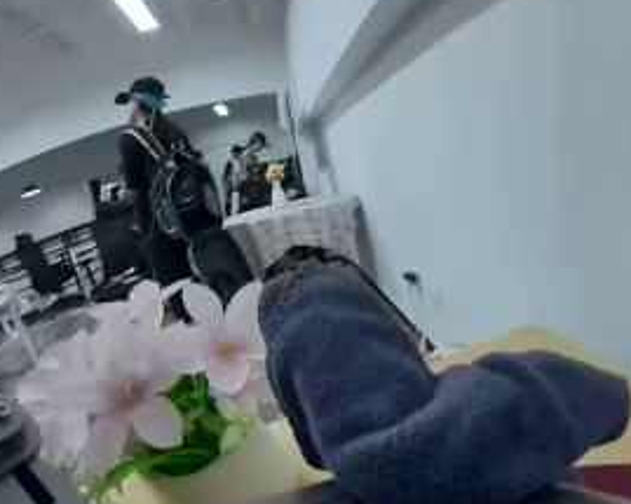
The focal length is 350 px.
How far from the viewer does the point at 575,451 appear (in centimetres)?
6.6

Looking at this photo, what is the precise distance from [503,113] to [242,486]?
85.9 centimetres

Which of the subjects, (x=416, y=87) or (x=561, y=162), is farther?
(x=416, y=87)

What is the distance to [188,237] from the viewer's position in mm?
1825

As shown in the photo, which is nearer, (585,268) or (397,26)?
(585,268)

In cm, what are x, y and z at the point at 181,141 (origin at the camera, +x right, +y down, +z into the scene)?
(-69.3, -55.7, 186.7)

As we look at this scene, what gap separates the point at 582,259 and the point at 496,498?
1.856ft

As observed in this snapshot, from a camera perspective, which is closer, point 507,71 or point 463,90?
point 507,71

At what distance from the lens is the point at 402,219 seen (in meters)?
1.597

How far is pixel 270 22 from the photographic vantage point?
425.4 cm

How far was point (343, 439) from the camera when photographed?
0.086m

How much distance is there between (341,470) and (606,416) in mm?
76

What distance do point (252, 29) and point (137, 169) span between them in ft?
11.142

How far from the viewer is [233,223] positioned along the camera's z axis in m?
2.120

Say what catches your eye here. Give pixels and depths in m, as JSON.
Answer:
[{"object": "cloth", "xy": [437, 432], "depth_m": 0.073}]

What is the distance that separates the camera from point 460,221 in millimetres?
997

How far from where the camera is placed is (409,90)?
4.105 feet

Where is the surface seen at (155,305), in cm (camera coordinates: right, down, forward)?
(-9.4, 2.9, 21.1)
